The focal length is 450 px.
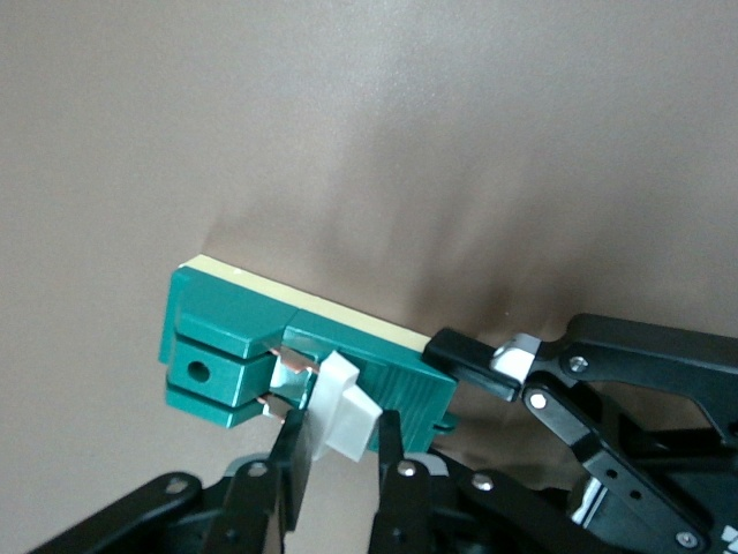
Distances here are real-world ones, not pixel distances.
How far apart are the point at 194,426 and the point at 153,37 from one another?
0.173m

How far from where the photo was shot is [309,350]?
16.0 cm

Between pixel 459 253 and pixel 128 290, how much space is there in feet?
0.488

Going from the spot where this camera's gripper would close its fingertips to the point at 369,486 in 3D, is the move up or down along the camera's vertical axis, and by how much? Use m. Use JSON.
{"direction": "down", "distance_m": 0.041}

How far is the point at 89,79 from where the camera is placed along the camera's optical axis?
177 millimetres

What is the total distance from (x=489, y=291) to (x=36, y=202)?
0.201 meters

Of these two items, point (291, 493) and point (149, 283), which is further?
point (149, 283)

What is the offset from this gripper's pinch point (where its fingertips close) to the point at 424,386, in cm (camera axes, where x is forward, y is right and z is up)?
(-0.2, 3.0, 2.1)

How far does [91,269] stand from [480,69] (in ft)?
0.610

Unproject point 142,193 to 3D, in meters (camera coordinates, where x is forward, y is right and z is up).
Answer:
(0.188, -0.097, 0.036)

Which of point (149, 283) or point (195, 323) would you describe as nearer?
point (195, 323)

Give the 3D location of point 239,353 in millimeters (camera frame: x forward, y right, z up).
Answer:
(151, -45, -25)

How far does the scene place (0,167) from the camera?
0.638ft

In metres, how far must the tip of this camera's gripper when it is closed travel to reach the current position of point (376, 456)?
0.054

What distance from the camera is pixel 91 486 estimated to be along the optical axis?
24.3 centimetres

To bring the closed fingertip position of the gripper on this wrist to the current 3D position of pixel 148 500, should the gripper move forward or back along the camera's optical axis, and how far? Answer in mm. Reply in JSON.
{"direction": "back", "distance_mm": 60}

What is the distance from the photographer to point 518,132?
0.160 m

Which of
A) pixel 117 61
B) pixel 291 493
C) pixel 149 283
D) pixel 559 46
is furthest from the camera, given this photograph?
pixel 149 283

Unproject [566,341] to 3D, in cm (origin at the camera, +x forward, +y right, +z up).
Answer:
(15.0, 6.6, -2.1)

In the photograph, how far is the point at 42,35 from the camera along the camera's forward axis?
0.175 metres

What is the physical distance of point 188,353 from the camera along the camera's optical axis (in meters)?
0.155

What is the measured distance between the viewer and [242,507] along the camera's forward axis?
9.9cm

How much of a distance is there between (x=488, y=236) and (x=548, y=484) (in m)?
0.119

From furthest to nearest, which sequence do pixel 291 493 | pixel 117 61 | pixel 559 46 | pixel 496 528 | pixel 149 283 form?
1. pixel 149 283
2. pixel 117 61
3. pixel 559 46
4. pixel 291 493
5. pixel 496 528

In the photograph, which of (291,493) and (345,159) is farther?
(345,159)

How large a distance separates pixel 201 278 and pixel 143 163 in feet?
0.189

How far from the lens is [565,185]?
0.162m
